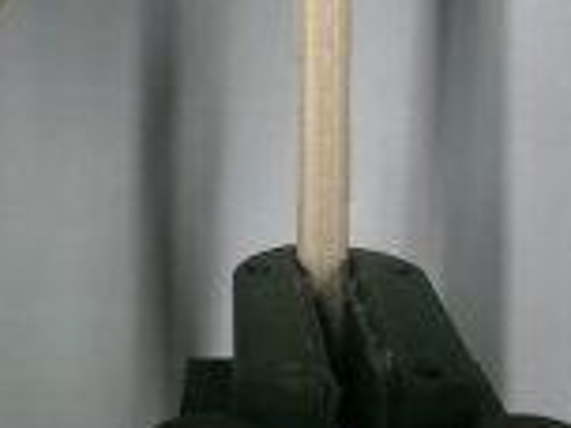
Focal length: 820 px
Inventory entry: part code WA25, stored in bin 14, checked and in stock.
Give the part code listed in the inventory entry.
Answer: WA25
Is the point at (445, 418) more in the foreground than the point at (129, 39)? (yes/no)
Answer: yes
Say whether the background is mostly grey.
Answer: Yes, mostly grey.
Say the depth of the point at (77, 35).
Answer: 163 millimeters
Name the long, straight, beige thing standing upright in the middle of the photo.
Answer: A rod or stick.
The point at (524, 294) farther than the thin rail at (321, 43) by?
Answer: 74 millimeters
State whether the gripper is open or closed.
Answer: The gripper is closed on what it is holding.
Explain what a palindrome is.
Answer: A palindrome is a word or phrase that reads the same forwards and backwards.
